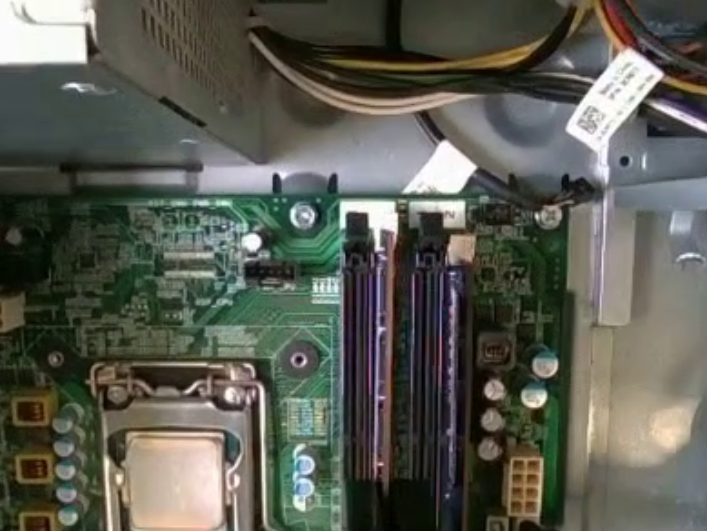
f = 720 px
depth of the spot at (491, 410) (millimeters):
208
the spot at (160, 20) vs the spot at (295, 395) nearer:
spot at (160, 20)
depth at the spot at (286, 466) (millimeters):
220
distant one of the spot at (0, 504), the spot at (166, 97):
spot at (0, 504)
d(the spot at (0, 504), the spot at (286, 466)) (millimeters):
92
the spot at (491, 410) distance from the spot at (226, 506) (millimeters):
86
